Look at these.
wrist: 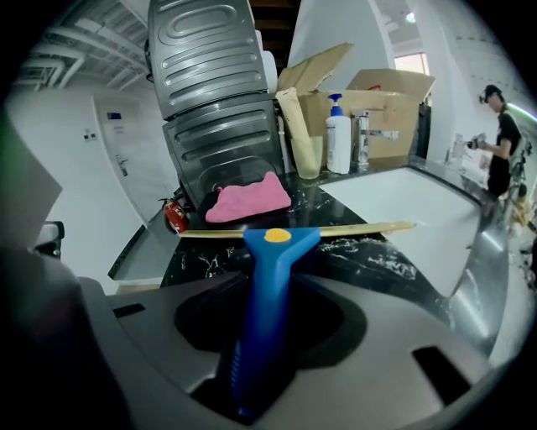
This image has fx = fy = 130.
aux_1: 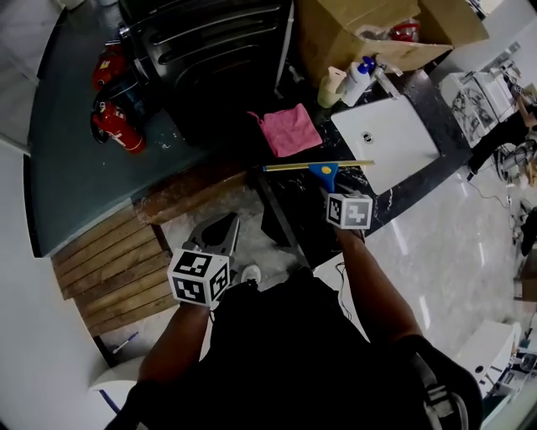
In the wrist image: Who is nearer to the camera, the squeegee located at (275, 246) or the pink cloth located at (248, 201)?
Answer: squeegee
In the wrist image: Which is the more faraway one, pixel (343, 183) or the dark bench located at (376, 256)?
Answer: pixel (343, 183)
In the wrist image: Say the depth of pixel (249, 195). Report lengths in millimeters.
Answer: 253
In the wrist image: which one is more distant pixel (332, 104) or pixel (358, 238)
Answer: pixel (332, 104)
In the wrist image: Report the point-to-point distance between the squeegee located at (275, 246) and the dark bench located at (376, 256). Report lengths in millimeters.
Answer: 108
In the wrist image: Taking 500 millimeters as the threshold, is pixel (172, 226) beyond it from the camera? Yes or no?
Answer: Yes
